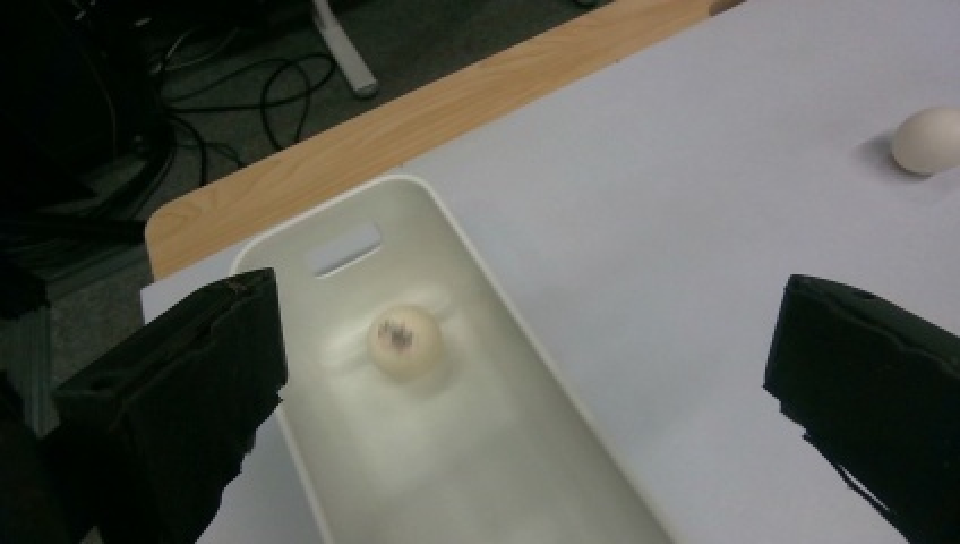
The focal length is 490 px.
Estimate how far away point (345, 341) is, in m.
0.29
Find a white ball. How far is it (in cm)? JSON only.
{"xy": [404, 341], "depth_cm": 25.4}
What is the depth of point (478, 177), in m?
0.35
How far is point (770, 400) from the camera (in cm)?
25.1
